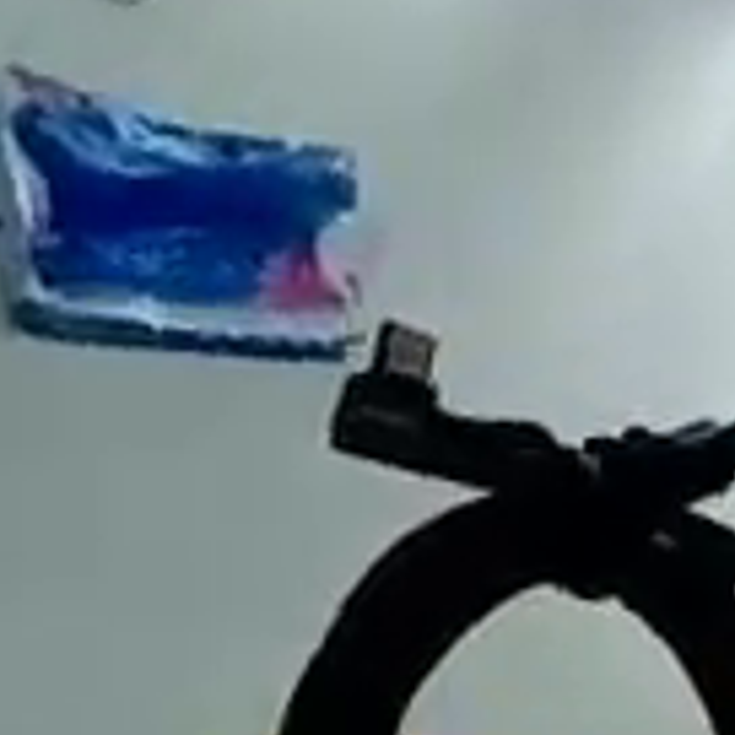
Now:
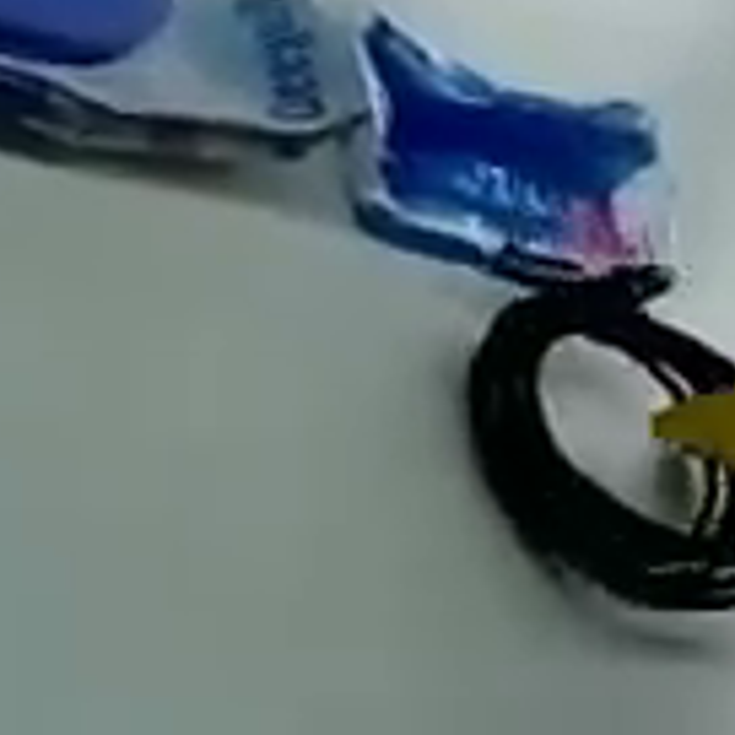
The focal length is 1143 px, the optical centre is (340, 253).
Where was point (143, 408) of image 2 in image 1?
out of view
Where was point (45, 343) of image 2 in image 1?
out of view
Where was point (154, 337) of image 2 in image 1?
out of view
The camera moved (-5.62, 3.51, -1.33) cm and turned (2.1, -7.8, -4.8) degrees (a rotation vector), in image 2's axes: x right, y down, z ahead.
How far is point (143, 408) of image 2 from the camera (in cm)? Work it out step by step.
Same point in image 1: out of view, so can't triangulate
Depth by eye ≈ 24.8 cm
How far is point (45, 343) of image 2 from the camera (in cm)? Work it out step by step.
Same point in image 1: out of view, so can't triangulate
Depth by eye ≈ 24.6 cm
